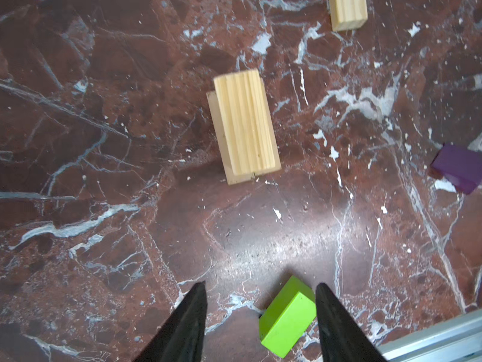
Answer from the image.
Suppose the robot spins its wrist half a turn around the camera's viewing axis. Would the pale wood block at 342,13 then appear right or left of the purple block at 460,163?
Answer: Right
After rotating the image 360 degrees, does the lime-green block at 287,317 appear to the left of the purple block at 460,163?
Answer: Yes
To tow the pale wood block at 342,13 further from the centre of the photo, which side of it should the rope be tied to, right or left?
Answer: Right
